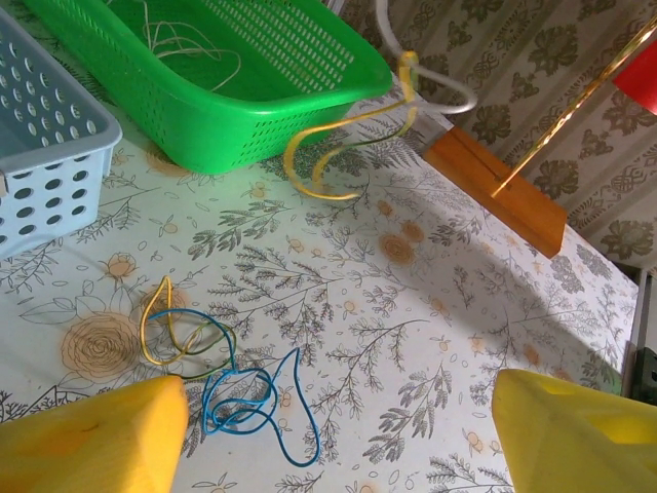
left or right from the fingertips to the green basket at [309, 67]	Left.
the green basket at [309, 67] ahead of fingertips along the gripper's axis	43 centimeters.
gripper-frame vertical shift to the green basket at [309, 67]	Up 6 centimeters.
